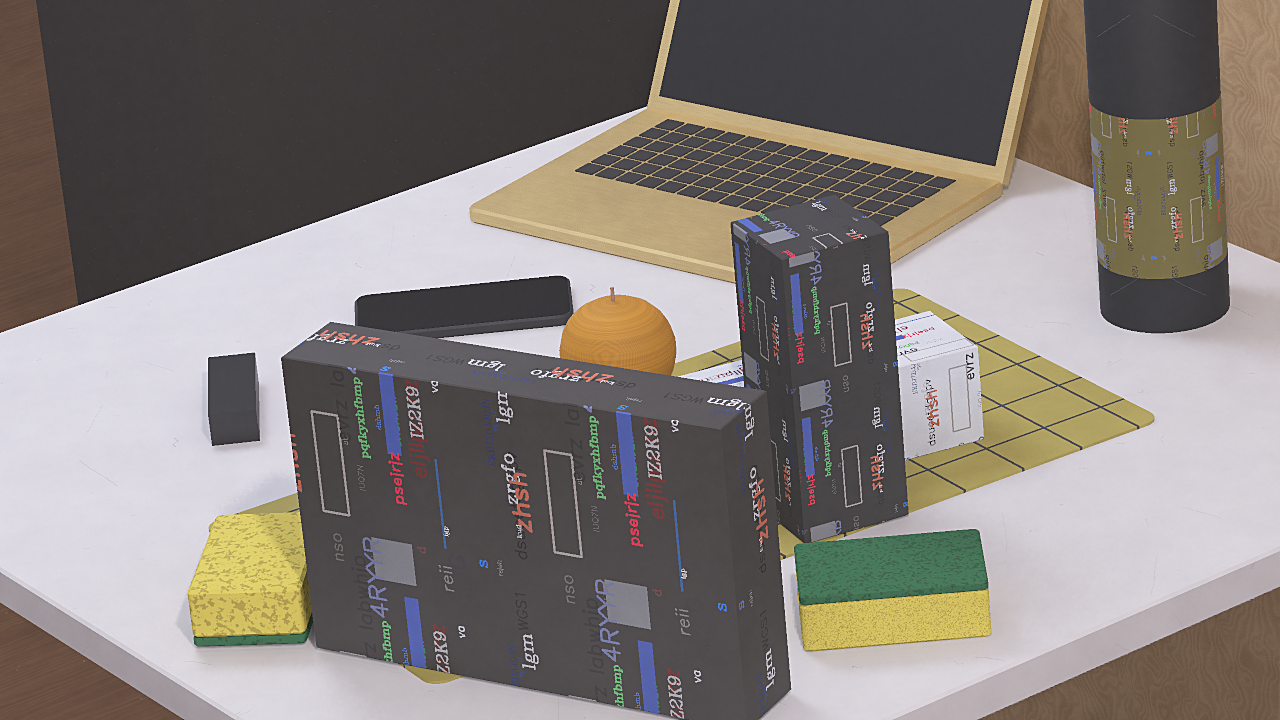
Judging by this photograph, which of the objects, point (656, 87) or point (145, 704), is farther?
point (145, 704)

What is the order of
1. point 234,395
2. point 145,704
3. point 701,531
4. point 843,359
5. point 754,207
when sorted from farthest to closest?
point 145,704, point 754,207, point 234,395, point 843,359, point 701,531

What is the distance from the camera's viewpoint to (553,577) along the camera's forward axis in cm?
318.5

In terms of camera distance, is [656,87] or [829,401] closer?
[829,401]

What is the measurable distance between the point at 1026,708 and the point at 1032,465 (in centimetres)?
83.0

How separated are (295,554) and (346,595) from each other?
7.7cm

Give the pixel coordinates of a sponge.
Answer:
(892, 590)

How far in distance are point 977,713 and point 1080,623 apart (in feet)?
0.311

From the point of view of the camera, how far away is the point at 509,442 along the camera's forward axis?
3161 mm

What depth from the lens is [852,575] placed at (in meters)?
3.252

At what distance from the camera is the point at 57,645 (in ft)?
15.834

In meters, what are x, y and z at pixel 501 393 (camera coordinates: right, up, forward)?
(-0.081, -0.020, 3.149)

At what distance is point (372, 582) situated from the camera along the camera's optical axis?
10.692 ft

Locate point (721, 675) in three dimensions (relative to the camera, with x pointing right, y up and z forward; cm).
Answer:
(4.8, -18.4, 315.1)

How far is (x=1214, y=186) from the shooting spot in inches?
141.80

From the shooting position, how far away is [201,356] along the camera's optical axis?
12.233 feet

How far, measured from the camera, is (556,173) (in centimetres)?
394.7

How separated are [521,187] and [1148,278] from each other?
0.536 metres
